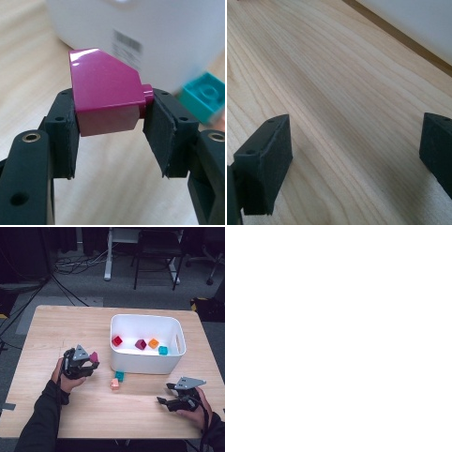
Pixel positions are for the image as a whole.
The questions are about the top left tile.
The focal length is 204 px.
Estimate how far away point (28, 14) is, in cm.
27.6
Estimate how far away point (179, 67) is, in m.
0.149
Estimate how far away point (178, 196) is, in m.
0.144
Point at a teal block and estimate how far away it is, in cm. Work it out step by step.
Pixel: (207, 96)
Endpoints: (191, 81), (221, 109)
Span in the image = sqrt((221 - 191)^2 + (109 - 81)^2) = 41 px
Real span: about 3.4 cm
Depth = focal length * real span / span in the image = 204 * 3.4 / 41 = 16.9 cm
